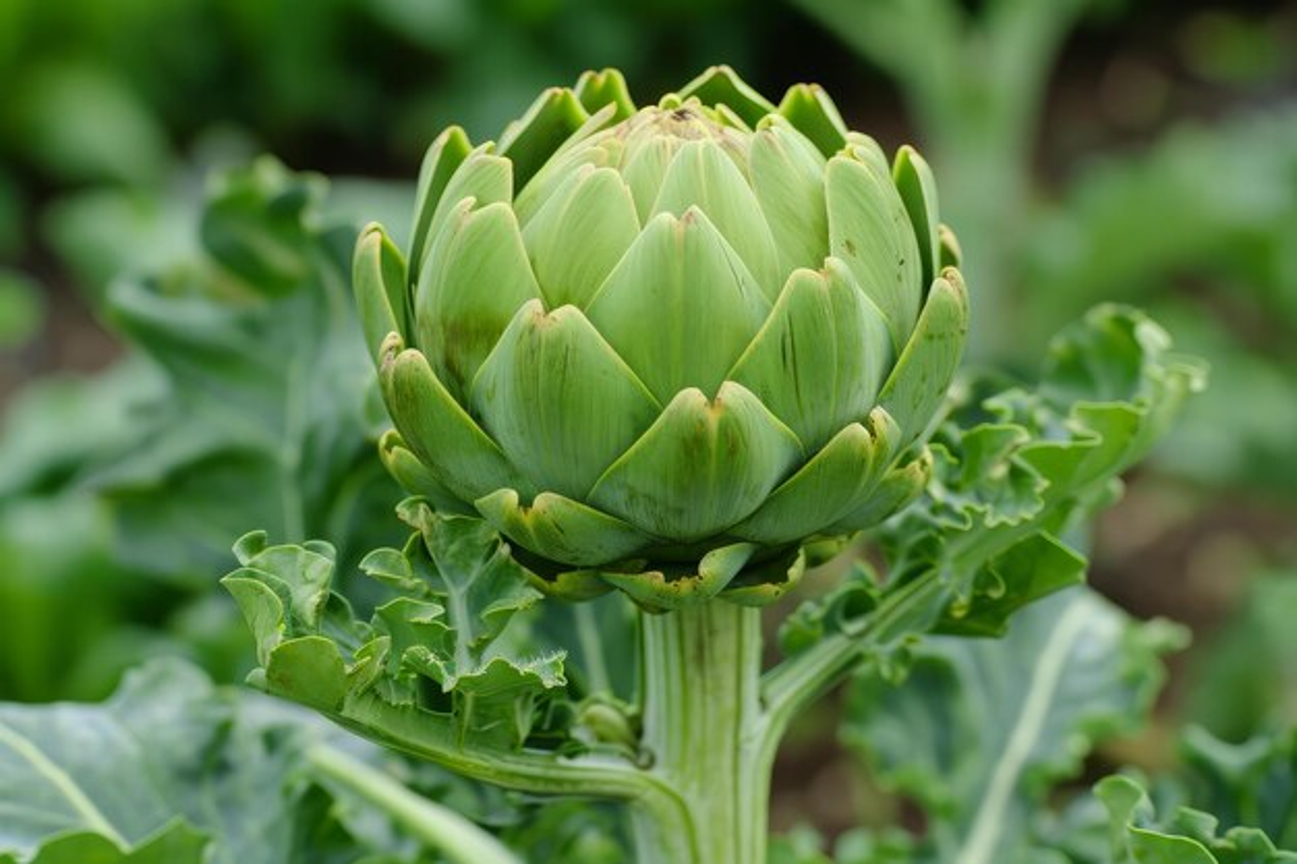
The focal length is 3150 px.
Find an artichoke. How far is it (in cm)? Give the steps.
Location: (666, 336)
Edges: (376, 349), (964, 320)
Size in the image = √((964 − 376)² + (349 − 320)²) = 589 px
Actual size ≈ 9.8 cm
Depth = focal length × actual size ÷ size in the image = 3150 × 9.8 ÷ 589 = 52.4 cm
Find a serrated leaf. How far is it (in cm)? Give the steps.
Location: (402, 632)
Edges: (237, 599), (560, 666)
Size in the image = √((560 − 237)² + (666 − 599)²) = 330 px
Actual size ≈ 5.7 cm
Depth = focal length × actual size ÷ size in the image = 3150 × 5.7 ÷ 330 = 54.4 cm
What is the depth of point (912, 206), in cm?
54.8
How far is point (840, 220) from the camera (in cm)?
52.2
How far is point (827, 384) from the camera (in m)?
0.520
